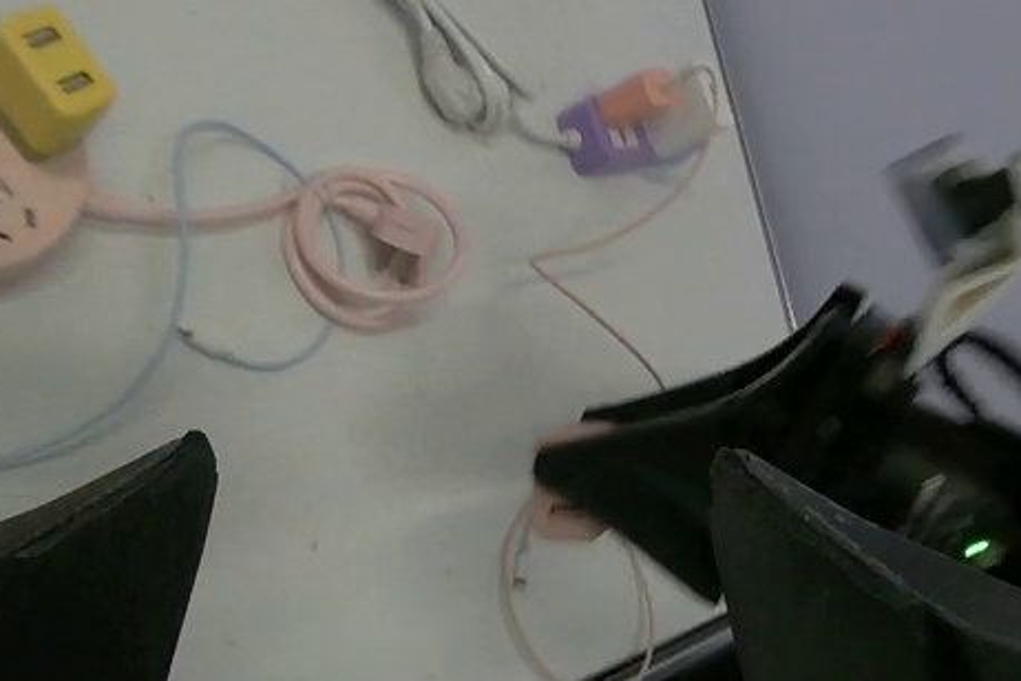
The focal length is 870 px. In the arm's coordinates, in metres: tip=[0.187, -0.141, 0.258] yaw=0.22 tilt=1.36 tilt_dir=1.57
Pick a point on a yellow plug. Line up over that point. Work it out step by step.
Yellow plug: pixel (38, 78)
Going straight down, the gripper lands at: (2, 584)
Error right in the image ≈ -0.044 m, after correcting for the viewing angle (in raw pixels, the point is right of the landing spot)
Error up in the image ≈ 0.162 m
Image right, in the arm's axes = (cos(yaw), sin(yaw)) = (cos(0.22), sin(0.22)) = (0.976, 0.218)
Image up, in the arm's axes = (-sin(yaw), cos(yaw)) = (-0.218, 0.976)
Move = error right × image right + error up × image up = -0.044 × (0.976, 0.218) + 0.162 × (-0.218, 0.976) = (-0.078, 0.149) m
New position = tip + move = (0.187, -0.141) + (-0.078, 0.149) = (0.109, 0.008) m
Length of the move = √((-0.078)² + 0.149²) = 0.168 m
Lined up to begin with (within 0.02 m)? 0.168 ≥ 0.02, so no
